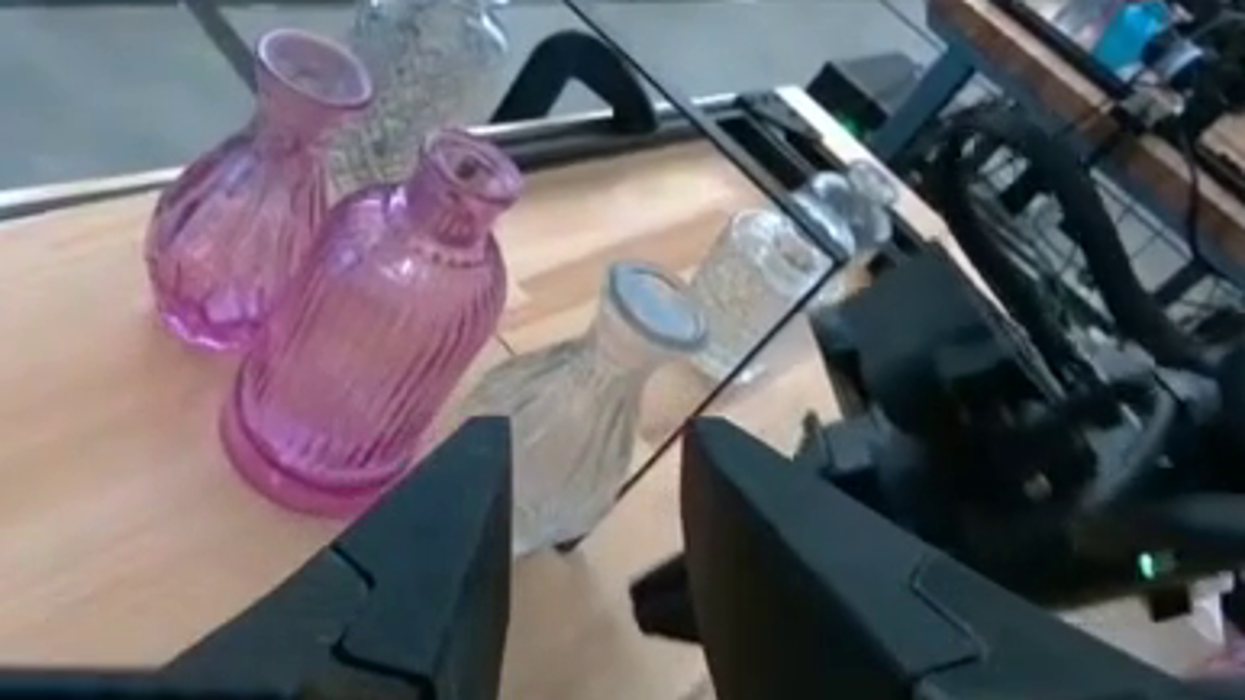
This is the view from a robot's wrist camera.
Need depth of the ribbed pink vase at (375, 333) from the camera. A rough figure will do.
Approx. 30 centimeters.
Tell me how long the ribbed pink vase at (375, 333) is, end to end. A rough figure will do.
Approx. 13 centimeters.
